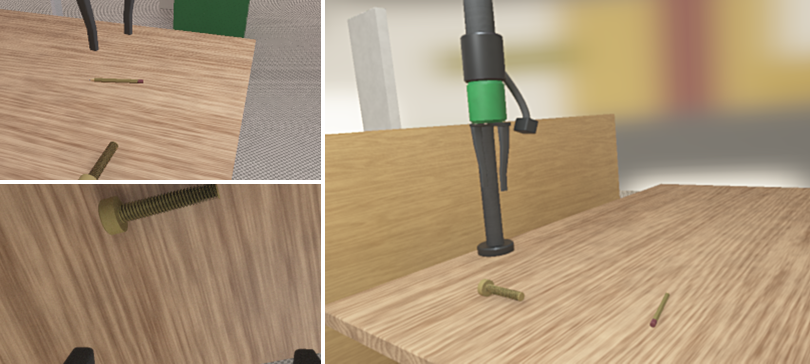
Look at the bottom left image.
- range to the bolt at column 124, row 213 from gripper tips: 19.1 cm.
